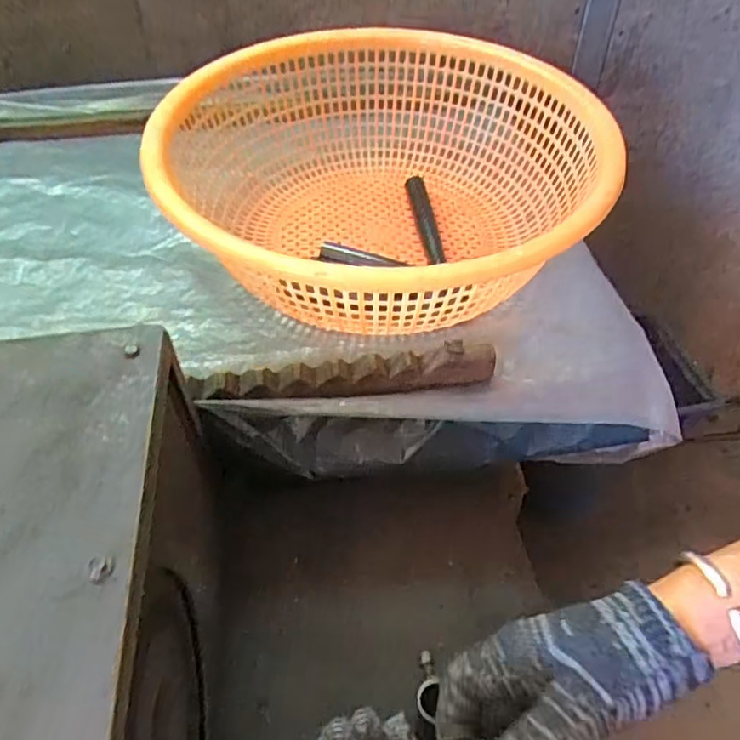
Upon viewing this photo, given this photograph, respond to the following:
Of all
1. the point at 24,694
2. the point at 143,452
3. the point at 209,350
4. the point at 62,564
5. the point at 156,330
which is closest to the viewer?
the point at 24,694

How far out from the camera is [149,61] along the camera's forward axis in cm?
81.2

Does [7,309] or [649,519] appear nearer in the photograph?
[7,309]

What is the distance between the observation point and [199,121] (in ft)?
2.03

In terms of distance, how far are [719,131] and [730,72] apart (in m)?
0.09

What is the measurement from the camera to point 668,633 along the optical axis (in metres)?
0.30

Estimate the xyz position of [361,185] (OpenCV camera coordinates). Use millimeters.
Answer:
(-9, -209, 684)

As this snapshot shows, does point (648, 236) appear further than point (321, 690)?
Yes

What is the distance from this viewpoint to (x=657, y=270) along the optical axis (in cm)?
124.0

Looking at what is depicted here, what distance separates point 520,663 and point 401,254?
413 mm

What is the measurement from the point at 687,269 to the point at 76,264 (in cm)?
116.1

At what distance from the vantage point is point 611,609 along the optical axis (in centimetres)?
31.5

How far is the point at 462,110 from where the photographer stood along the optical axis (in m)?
0.69

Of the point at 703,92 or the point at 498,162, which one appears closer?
the point at 498,162

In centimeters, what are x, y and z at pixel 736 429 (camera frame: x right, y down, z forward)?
(91.9, 14.8, 151.6)

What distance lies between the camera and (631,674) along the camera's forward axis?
292mm

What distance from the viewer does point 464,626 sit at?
487 millimetres

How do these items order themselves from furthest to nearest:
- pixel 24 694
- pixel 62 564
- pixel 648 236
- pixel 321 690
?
pixel 648 236, pixel 321 690, pixel 62 564, pixel 24 694

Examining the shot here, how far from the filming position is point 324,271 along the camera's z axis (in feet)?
1.34

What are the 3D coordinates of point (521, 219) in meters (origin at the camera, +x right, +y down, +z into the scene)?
(0.159, -0.158, 0.633)

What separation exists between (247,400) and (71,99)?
569 mm

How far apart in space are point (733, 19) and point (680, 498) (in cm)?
101.5

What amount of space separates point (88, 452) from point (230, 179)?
39.5 centimetres
